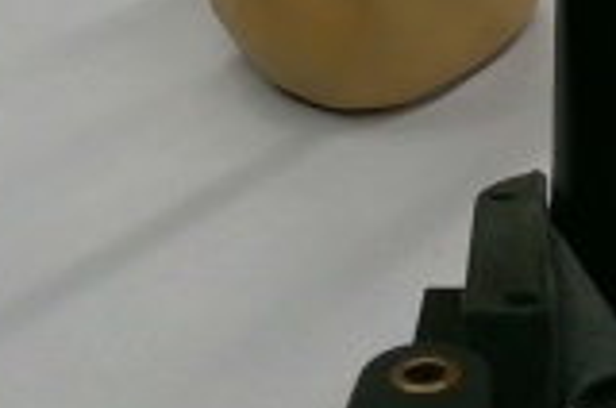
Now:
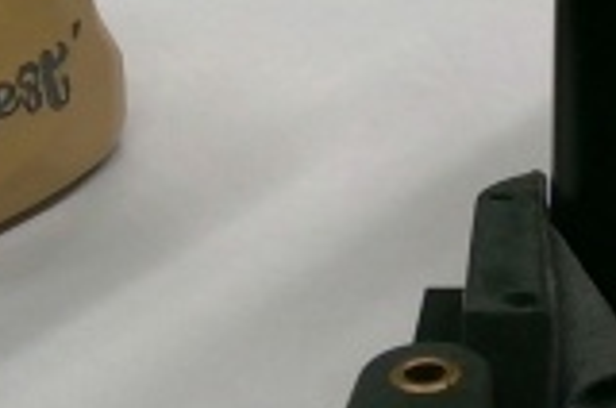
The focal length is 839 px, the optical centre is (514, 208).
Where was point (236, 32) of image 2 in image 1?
out of view
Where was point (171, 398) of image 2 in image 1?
out of view
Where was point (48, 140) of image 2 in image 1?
out of view
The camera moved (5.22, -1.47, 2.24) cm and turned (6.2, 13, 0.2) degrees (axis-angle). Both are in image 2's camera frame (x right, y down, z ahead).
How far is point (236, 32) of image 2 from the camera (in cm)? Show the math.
Match in image 1: out of view, so can't triangulate
Depth ≈ 26.8 cm
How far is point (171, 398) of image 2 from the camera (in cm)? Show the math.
Match in image 1: out of view, so can't triangulate
Depth ≈ 15.3 cm
